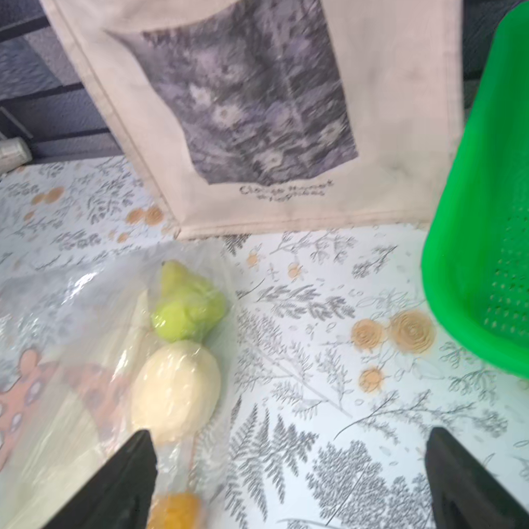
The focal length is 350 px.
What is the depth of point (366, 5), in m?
0.239
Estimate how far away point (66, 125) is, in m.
0.680
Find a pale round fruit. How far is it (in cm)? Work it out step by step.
Position in the image: (178, 381)
Edge pixels: (140, 369), (211, 416)
Span in pixels = sqrt((211 - 140)^2 + (416 - 369)^2) = 85 px
Actual span: about 7.7 cm
Depth = focal length * actual span / span in pixels = 350 * 7.7 / 85 = 31.7 cm
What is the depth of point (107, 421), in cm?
36.3
